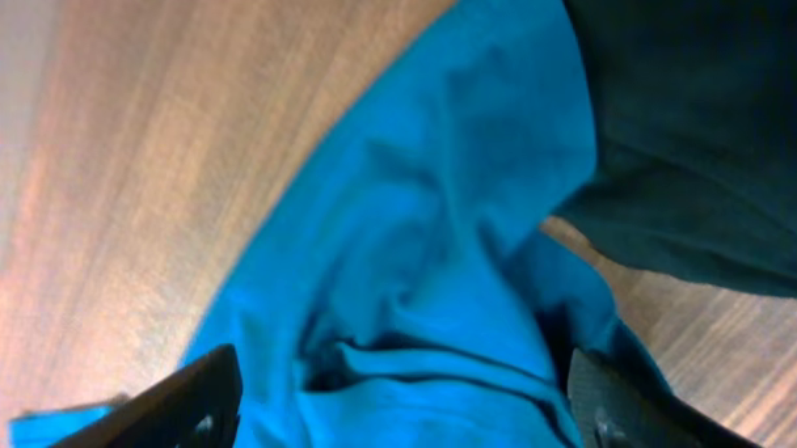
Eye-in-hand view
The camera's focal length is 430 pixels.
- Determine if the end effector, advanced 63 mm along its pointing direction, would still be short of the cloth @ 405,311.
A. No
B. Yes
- B
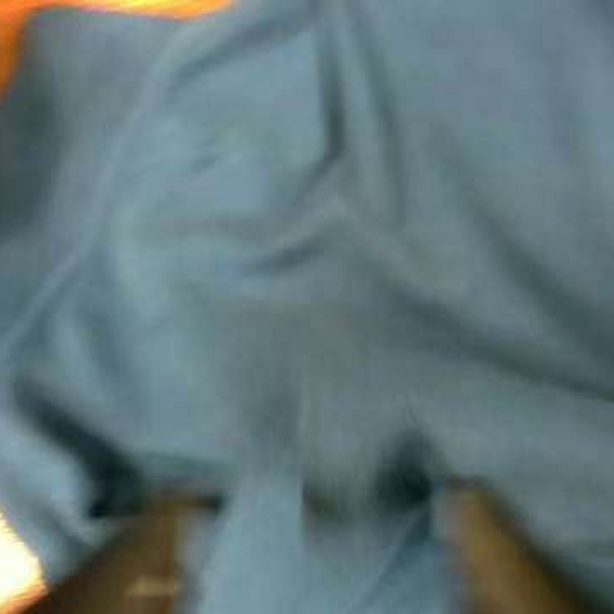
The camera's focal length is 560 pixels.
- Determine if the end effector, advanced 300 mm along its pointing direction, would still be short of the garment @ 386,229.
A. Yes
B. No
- B
